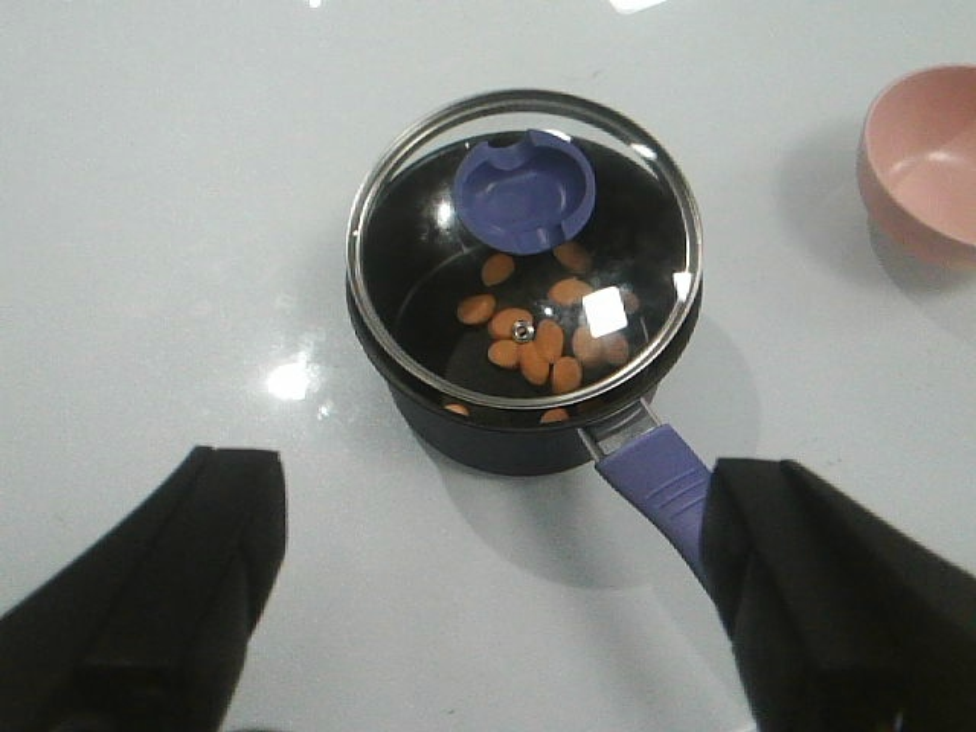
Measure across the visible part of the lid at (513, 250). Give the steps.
Physical size ≈ 16.9 cm
Opposite edges: (348, 250), (699, 250)
Apparent size = 699 − 348 = 351 px
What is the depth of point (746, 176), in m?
0.49
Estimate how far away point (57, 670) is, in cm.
6.8
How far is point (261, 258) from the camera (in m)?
0.48
